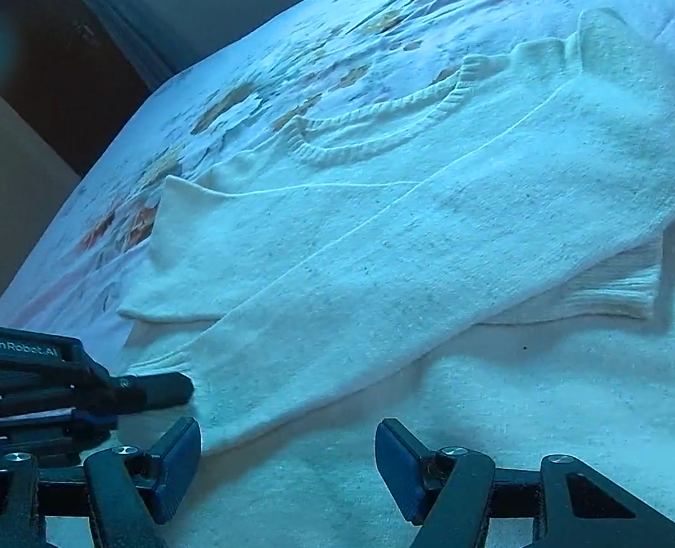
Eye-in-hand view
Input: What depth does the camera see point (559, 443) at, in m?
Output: Looks like 0.139 m.
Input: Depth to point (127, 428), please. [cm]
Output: It's 23.7 cm away.
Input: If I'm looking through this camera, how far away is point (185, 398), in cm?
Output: 23.8 cm, roughly.
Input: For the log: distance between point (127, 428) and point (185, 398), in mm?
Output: Just about 40 mm.
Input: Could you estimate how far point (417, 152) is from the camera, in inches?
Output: Maybe 12.0 in.
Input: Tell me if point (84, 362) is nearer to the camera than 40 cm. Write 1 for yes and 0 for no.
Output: 1
